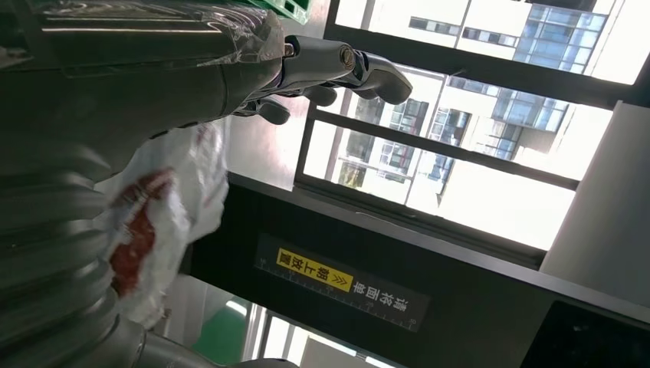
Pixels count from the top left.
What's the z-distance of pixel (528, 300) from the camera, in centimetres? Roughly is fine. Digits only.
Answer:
30
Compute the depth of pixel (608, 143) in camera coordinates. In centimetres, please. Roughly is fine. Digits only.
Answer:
163
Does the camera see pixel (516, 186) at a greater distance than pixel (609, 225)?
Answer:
yes
